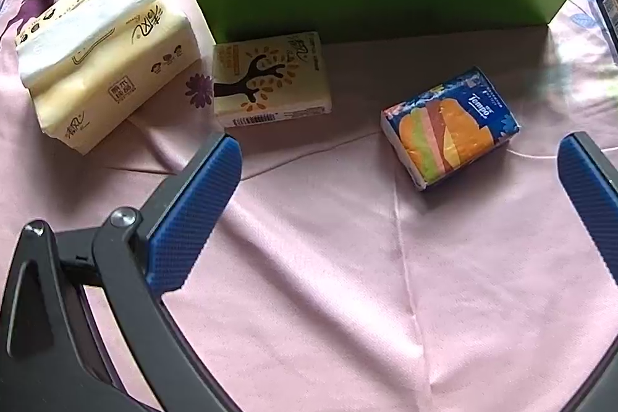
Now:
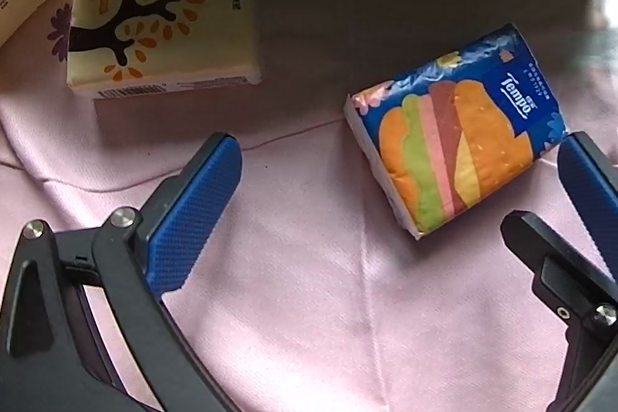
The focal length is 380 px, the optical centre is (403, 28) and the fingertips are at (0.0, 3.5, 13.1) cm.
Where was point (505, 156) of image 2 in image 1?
[474, 139]
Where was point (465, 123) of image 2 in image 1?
[447, 121]
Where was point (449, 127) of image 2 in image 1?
[438, 124]
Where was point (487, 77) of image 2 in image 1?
[460, 96]
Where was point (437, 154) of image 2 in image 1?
[432, 138]
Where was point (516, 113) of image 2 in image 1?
[479, 115]
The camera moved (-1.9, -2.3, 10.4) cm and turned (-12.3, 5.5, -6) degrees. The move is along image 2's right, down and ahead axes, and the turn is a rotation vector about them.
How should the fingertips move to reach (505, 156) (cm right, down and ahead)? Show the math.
Match in image 1: (474, 139)
Lens distortion: small
With the camera's turn undone = (474, 139) rotated by (12.3, -5.5, 6) degrees = (428, 58)
Parallax in y = 58 − 156 = -98 px
Pixels from centre = 58 − 28 = 30 px
Depth = (focal length × move down − pixels from centre × move ahead) ÷ parallax = (380 × (-2.3) − 30 × 10.4) ÷ (-98) = (-874 − 312) ÷ (-98) = -1186 ÷ (-98) = 12.1 cm
Right of the camera ≈ 3.5 cm
Down from the camera ≈ 4.4 cm
From the fingertips = (right, down, depth) − fingertips = (3.5, 4.4, 12.1) − (0.0, 3.5, 13.1) = (3.5, 0.9, -1.0) cm
Would the fingertips close on that exact spot? maybe
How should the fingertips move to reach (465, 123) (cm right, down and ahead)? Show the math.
Match in image 1: (447, 121)
Lens distortion: small
With the camera's turn undone = (447, 121) rotated by (12.3, -5.5, 6) degrees = (404, 39)
Parallax in y = 39 − 123 = -84 px
Pixels from centre = 39 − 28 = 11 px
Depth = (focal length × move down − pixels from centre × move ahead) ÷ parallax = (380 × (-2.3) − 11 × 10.4) ÷ (-84) = (-874 − 114.4) ÷ (-84) = -988.4 ÷ (-84) = 11.8 cm
Right of the camera ≈ 2.0 cm
Down from the camera ≈ 3.1 cm
From the fingertips = (right, down, depth) − fingertips = (2.0, 3.1, 11.8) − (0.0, 3.5, 13.1) = (2.0, -0.4, -1.3) cm
Would the fingertips close on that exact spot? yes
